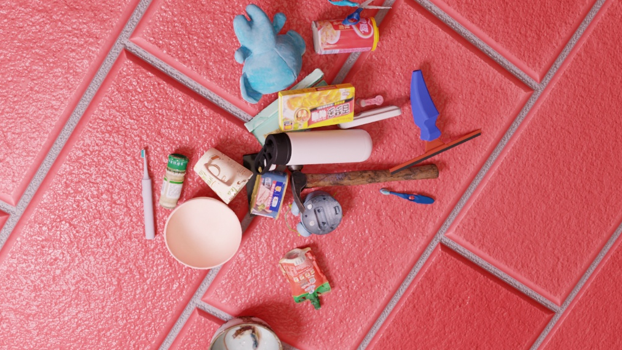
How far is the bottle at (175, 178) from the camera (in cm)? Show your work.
Edge pixels: (179, 153), (166, 208)
Real size across the line of sight ≈ 11.3 cm
Size in pixels = sqrt((179 - 166)^2 + (208 - 153)^2) = 57 px
Focal length ≈ 560 px
Distance from the camera = focal length * real size / size in pixels = 560 * 11.3 / 57 = 111.0 cm
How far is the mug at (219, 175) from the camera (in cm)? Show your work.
Edge pixels: (203, 154), (241, 190)
Real size across the line of sight ≈ 10.2 cm
Size in pixels = sqrt((241 - 203)^2 + (190 - 154)^2) = 52 px
Distance from the camera = focal length * real size / size in pixels = 560 * 10.2 / 52 = 109.8 cm
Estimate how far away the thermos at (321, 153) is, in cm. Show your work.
Edge pixels: (258, 154), (372, 142)
Real size across the line of sight ≈ 23.2 cm
Size in pixels = sqrt((372 - 258)^2 + (154 - 142)^2) = 115 px
Distance from the camera = focal length * real size / size in pixels = 560 * 23.2 / 115 = 113.0 cm
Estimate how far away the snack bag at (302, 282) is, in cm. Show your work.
Edge pixels: (293, 248), (319, 309)
Real size across the line of sight ≈ 14.4 cm
Size in pixels = sqrt((319 - 293)^2 + (309 - 248)^2) = 66 px
Distance from the camera = focal length * real size / size in pixels = 560 * 14.4 / 66 = 122.2 cm
